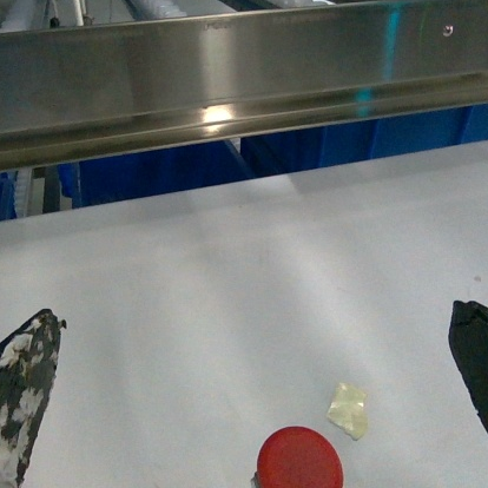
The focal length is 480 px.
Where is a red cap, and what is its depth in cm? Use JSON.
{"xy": [297, 457], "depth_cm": 21.0}
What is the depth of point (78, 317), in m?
0.359
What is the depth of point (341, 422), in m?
0.300
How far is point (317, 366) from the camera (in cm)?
33.1
